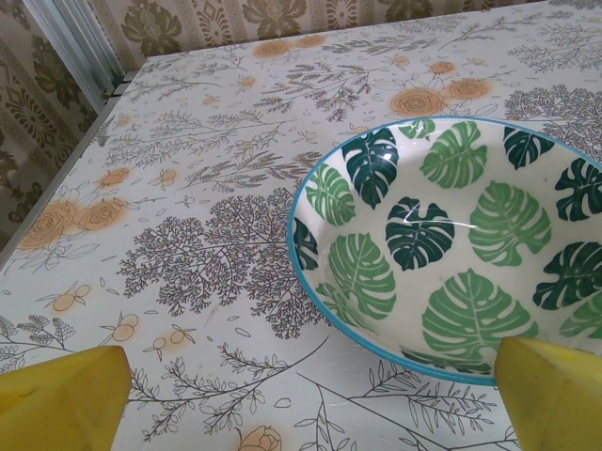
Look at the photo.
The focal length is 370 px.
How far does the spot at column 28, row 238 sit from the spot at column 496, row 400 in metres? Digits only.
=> 0.288
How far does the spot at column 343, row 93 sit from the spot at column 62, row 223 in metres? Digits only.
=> 0.233
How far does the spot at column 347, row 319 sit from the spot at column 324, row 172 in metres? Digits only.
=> 0.069
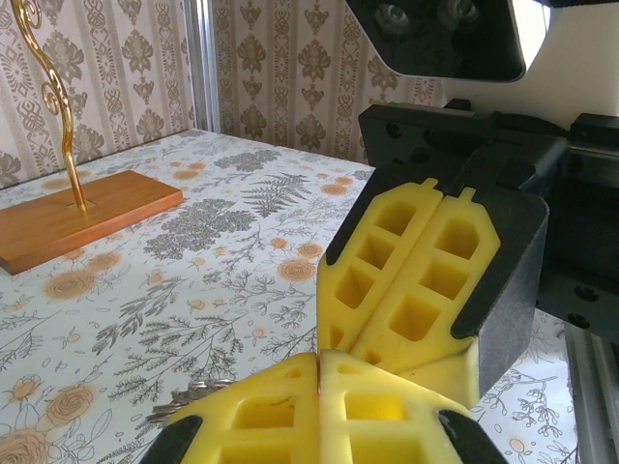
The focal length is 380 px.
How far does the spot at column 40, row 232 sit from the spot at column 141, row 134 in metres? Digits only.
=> 0.378
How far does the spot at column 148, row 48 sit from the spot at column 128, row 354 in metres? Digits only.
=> 0.613
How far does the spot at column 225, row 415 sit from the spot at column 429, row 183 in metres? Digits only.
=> 0.081
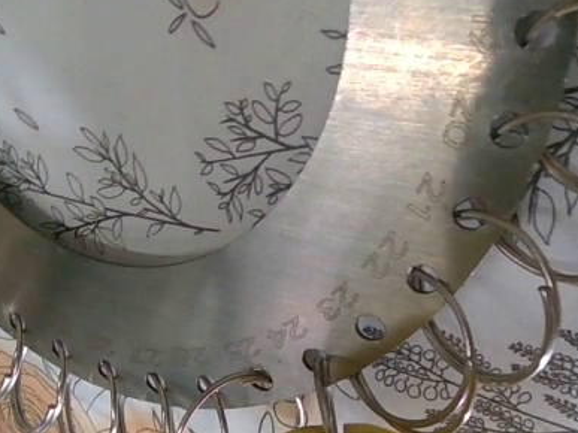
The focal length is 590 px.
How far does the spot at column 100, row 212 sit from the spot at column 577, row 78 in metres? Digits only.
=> 0.081
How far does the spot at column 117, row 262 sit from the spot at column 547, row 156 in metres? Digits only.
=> 0.077
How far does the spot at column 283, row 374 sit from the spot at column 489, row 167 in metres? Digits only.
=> 0.049
